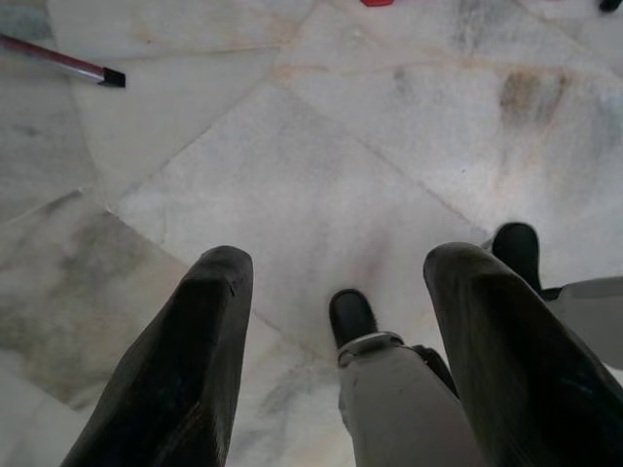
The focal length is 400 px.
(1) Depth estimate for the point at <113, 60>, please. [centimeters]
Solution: 63.9 centimeters.
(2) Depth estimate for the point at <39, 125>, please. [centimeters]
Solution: 64.2 centimeters.
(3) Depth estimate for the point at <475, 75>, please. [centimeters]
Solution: 64.1 centimeters.
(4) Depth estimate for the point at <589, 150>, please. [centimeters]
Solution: 64.9 centimeters.
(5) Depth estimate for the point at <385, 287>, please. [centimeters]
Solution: 65.6 centimeters.
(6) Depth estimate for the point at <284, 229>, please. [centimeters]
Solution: 65.0 centimeters.
